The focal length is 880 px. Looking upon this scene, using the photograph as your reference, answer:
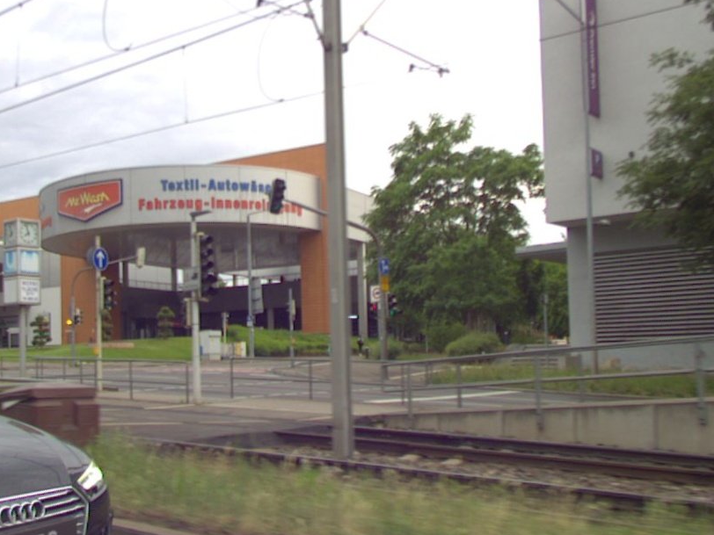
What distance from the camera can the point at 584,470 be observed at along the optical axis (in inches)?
433

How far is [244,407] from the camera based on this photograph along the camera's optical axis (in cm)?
1781

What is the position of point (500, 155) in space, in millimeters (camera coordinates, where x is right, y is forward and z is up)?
(8331, 54326, 6399)

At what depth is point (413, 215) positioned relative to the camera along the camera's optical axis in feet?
167

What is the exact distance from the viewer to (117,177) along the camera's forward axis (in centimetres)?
7383

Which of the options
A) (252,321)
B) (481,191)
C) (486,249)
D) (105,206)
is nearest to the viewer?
(486,249)

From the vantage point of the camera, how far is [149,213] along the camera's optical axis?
7318 centimetres

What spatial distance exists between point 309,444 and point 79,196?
2631 inches

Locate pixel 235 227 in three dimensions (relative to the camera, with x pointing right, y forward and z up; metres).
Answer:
(-11.09, 78.39, 3.53)

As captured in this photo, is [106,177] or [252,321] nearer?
[252,321]

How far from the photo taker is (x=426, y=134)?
54.6 m

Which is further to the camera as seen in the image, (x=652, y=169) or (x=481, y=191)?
(x=481, y=191)

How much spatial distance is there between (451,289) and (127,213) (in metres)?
40.0

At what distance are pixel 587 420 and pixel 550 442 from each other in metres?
1.44

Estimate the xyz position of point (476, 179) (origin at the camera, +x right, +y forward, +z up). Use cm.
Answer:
(658, 5165, 480)

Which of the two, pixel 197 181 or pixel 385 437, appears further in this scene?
pixel 197 181

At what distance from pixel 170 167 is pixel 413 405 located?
58960 millimetres

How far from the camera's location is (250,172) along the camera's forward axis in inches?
2981

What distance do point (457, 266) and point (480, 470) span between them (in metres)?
31.5

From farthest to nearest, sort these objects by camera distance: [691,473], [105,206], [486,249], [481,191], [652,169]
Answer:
1. [105,206]
2. [481,191]
3. [486,249]
4. [652,169]
5. [691,473]

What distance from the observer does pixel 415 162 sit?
5303 centimetres

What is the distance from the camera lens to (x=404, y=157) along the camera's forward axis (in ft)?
180

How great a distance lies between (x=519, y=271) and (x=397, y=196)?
28.6 feet
